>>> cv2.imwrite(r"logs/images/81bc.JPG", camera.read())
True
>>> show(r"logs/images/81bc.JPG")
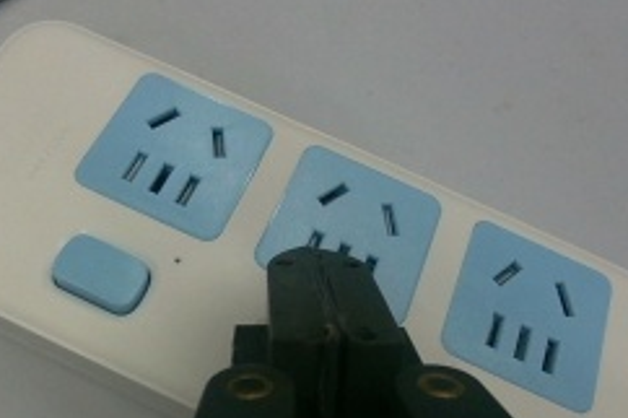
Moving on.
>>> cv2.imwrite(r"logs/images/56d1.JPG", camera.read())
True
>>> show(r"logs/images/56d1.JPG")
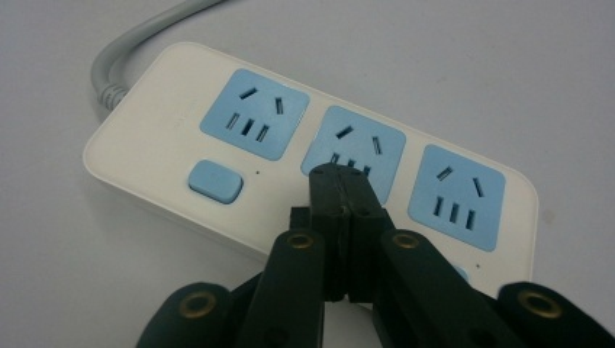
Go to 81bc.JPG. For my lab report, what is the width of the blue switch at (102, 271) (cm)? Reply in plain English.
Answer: The physical width of the blue switch at (102, 271) comes out to 1.1 cm.
